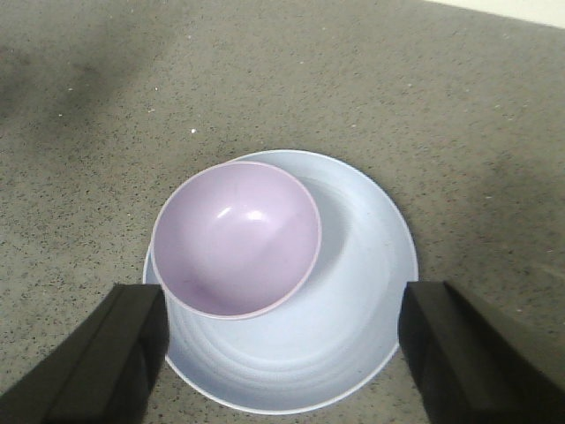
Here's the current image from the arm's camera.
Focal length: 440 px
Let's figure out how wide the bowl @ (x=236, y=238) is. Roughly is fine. 13 centimeters
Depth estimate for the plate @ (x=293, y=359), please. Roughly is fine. 34 centimeters
